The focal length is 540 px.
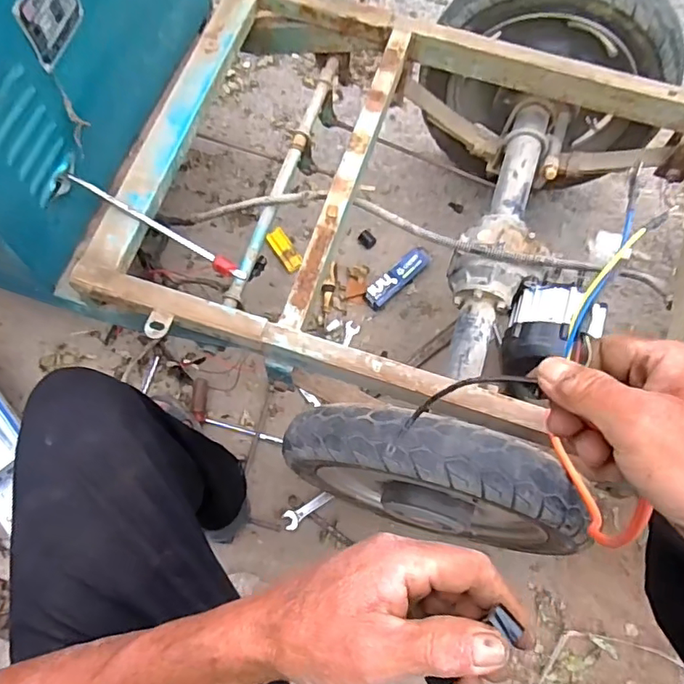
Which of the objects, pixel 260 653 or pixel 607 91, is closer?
pixel 260 653

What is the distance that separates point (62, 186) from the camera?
0.762m

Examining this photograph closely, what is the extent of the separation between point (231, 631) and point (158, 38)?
0.900 metres

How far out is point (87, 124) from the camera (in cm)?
75.7

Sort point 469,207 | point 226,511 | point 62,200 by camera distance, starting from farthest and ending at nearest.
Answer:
point 469,207 → point 226,511 → point 62,200

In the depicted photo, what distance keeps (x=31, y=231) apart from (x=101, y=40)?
266 millimetres

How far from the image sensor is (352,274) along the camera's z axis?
3.687ft

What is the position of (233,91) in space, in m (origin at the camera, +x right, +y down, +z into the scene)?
(-0.247, -0.550, 1.310)

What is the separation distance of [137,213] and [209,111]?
61.2cm

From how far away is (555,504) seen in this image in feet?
1.841

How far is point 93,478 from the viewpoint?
0.425 m

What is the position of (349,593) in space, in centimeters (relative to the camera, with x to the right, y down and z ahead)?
(0.3, 12.0, 24.2)

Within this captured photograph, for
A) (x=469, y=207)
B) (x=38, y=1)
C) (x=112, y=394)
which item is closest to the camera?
(x=112, y=394)

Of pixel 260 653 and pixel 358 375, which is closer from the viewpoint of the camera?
pixel 260 653

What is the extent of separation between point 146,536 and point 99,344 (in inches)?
28.88

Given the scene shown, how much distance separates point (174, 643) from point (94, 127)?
747 millimetres

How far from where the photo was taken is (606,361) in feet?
0.940

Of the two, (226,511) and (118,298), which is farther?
(226,511)

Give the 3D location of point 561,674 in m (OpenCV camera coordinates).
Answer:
(0.358, 0.545, 0.827)

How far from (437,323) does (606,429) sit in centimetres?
85.2

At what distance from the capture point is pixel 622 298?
112.7 centimetres

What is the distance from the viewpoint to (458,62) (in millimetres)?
939

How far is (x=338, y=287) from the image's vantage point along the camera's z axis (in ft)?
3.658
